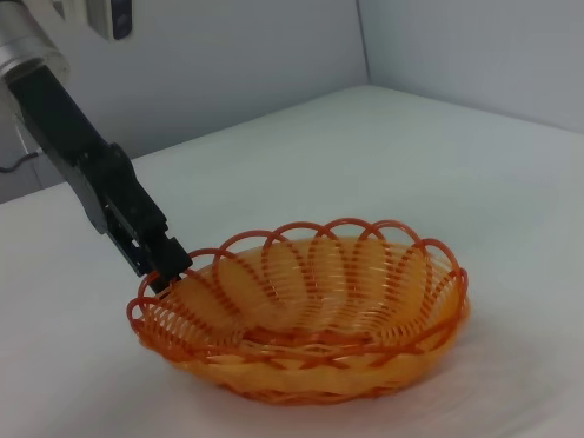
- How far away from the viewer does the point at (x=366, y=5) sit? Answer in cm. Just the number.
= 68.2
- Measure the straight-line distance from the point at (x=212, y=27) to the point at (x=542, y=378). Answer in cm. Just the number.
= 47.9
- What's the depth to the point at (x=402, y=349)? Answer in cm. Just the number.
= 24.2
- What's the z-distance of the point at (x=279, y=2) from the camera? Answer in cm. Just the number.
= 66.7
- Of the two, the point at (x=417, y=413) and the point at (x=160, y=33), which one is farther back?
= point at (x=160, y=33)
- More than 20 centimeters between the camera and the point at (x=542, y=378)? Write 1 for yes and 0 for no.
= 1
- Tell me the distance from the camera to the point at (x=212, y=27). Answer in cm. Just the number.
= 64.8
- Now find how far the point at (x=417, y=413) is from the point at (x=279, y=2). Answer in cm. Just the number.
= 49.3
